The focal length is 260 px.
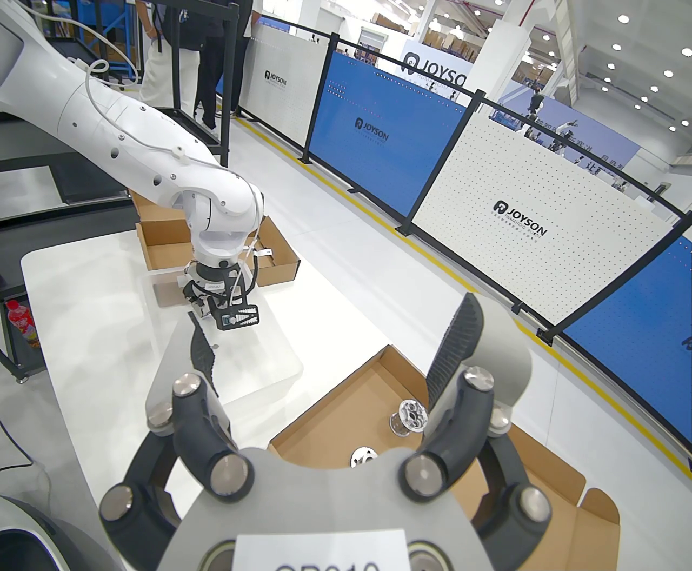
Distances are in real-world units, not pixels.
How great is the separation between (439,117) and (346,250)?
115.2 centimetres

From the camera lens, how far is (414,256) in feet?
6.806

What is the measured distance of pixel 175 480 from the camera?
0.353m

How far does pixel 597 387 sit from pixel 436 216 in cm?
157.2

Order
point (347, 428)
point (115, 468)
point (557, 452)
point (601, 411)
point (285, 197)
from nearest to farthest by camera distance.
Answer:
1. point (115, 468)
2. point (347, 428)
3. point (557, 452)
4. point (601, 411)
5. point (285, 197)

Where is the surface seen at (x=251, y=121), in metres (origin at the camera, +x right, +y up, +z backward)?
(-1.060, 2.048, -3.134)

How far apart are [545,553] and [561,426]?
1.339 metres

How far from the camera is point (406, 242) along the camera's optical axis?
2187 mm

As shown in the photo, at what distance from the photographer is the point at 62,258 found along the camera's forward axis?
0.535 m

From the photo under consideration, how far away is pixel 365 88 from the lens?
2041mm

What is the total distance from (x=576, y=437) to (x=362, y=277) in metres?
1.443

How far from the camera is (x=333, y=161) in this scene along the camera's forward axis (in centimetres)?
248.0

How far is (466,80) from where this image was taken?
2.764m

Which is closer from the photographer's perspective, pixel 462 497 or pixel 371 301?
pixel 462 497

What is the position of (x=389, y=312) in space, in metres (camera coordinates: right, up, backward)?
(0.301, -0.154, -1.552)

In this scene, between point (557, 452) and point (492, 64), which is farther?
point (492, 64)

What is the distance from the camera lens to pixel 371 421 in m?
0.492

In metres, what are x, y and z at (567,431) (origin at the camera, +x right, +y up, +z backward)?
(1.214, -0.750, -1.302)

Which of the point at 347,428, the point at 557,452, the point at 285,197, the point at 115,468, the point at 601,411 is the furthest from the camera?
the point at 285,197

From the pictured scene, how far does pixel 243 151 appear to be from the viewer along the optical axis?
2.543 m

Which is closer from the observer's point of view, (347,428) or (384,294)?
(347,428)

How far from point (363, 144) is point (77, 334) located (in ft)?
7.561

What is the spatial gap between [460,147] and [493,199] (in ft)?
1.364
